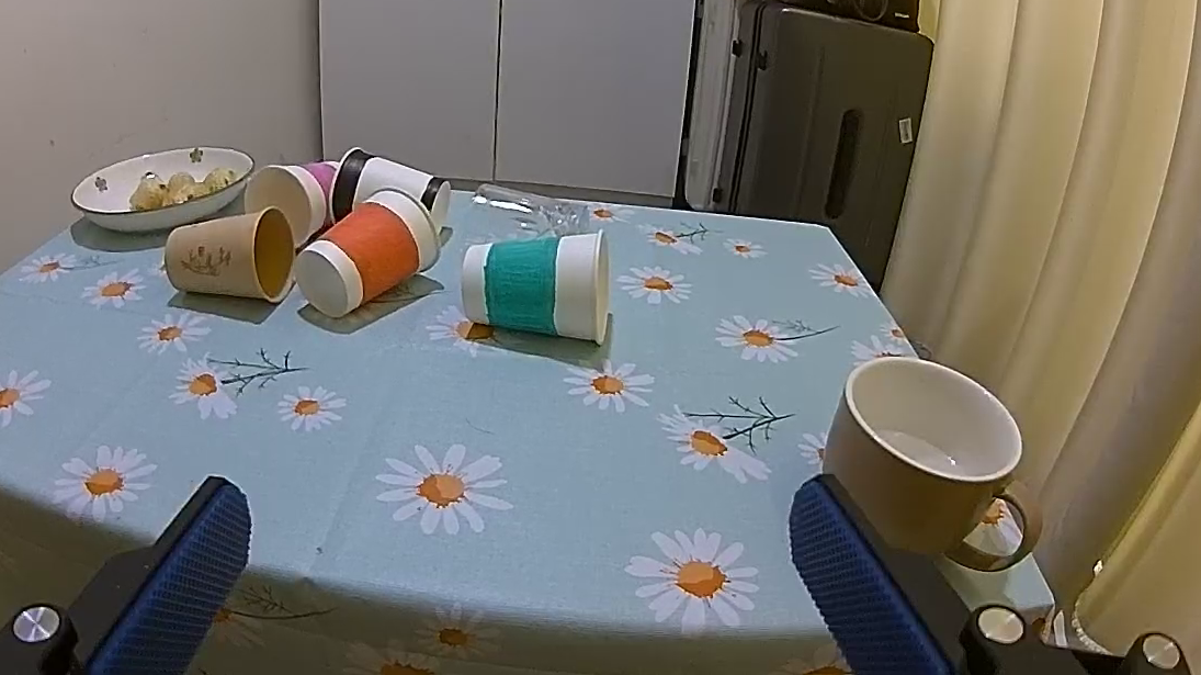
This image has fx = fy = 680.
- In a mirrored copy of the camera image, which side of the tan mug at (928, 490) would the brown paper cup at (239, 257) appear on: right or left?
(1) right (2) left
- 1
- If paper is unrolled rightward across the image from beyond both, which of the teal-banded cup at (537, 287) or the tan mug vanishes under it first?
(1) the teal-banded cup (2) the tan mug
- 1
- Using top-left origin pixel coordinates, which of the tan mug or the brown paper cup at (239, 257) has the minimum vertical coordinate?
(1) the tan mug (2) the brown paper cup
- 2
- If depth is the z coordinate along the optical axis, pointing away from the lens, is the depth of the brown paper cup at (239, 257) higher than that of the tan mug?
(1) no (2) yes
- 2
- Would the NumPy slice img[:, :img.shape[1] // 2] include the brown paper cup at (239, 257)?
(1) no (2) yes
- 2
- Does the brown paper cup at (239, 257) miss out on being the less distant of it and the tan mug from the lens?
(1) yes (2) no
- 1
